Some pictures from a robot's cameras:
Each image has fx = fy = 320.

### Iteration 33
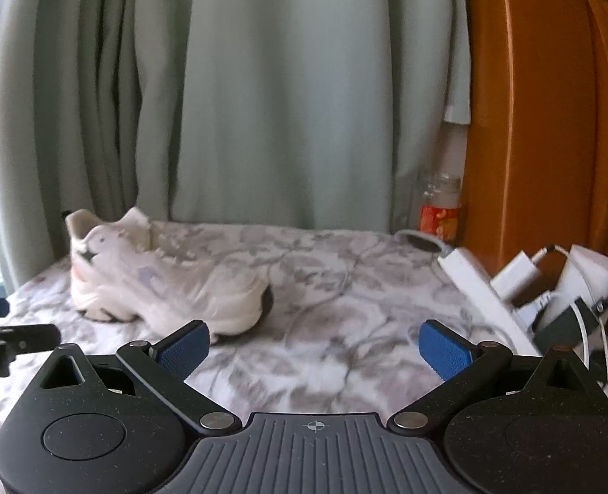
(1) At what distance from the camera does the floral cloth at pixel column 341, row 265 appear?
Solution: Roughly 0.428 meters.
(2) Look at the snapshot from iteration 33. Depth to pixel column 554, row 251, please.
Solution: Close to 0.295 meters.
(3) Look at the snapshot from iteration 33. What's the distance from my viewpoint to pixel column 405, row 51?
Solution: Close to 0.389 meters.

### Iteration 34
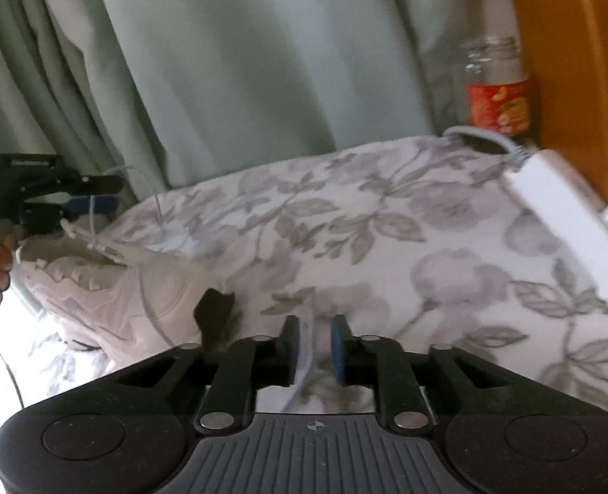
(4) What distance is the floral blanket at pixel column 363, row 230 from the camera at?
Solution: Around 0.248 meters.

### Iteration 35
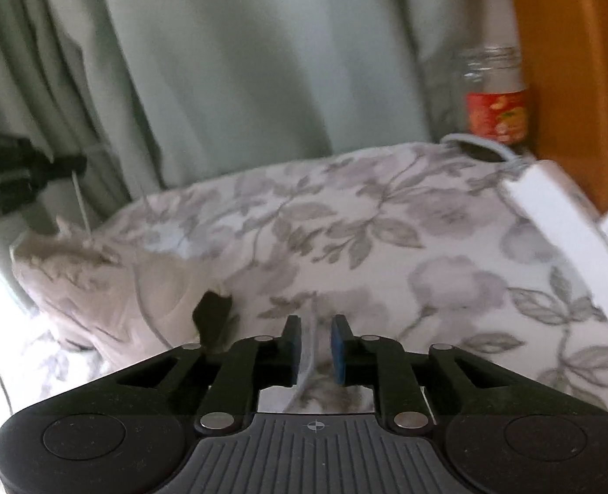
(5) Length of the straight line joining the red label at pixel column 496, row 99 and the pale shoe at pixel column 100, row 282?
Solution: I'd say 0.344 meters.
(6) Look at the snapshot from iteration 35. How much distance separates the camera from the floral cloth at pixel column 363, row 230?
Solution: Maybe 0.254 meters.
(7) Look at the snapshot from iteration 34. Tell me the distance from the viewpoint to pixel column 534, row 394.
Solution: The camera is 0.055 meters from pixel column 534, row 394.

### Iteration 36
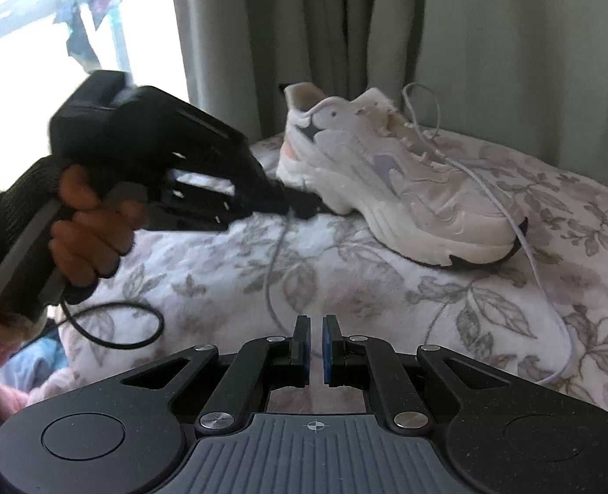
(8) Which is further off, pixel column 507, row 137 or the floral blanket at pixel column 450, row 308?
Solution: Looks like pixel column 507, row 137.
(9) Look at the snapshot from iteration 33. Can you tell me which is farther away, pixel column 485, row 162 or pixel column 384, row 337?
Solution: Pixel column 485, row 162 is the more distant one.
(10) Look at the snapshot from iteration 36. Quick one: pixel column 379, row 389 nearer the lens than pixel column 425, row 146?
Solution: yes
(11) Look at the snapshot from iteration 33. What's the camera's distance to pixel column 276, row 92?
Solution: The camera is 0.455 meters from pixel column 276, row 92.
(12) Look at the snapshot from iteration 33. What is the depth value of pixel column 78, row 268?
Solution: Maybe 0.297 meters.
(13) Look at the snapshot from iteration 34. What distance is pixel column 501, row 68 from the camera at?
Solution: About 0.222 meters from the camera.
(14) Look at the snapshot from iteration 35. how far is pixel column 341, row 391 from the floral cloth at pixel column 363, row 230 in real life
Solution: That's roughly 0.135 meters.
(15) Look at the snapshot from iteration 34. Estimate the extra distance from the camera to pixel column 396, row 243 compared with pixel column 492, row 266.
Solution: Around 0.048 meters deeper.
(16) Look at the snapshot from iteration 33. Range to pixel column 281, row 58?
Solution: About 0.432 meters.
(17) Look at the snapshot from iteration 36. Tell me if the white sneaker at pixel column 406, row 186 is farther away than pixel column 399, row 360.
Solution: yes
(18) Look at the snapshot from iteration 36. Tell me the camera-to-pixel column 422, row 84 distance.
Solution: Estimated at 0.438 meters.
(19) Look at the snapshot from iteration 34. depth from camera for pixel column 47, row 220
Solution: Somewhere near 0.229 meters.
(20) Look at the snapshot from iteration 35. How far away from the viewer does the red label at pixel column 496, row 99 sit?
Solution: It's about 0.230 meters away.
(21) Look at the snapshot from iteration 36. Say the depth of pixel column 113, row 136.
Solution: Its depth is about 0.155 meters.
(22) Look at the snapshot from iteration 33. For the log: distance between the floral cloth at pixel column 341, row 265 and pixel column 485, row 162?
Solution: Close to 0.237 meters.
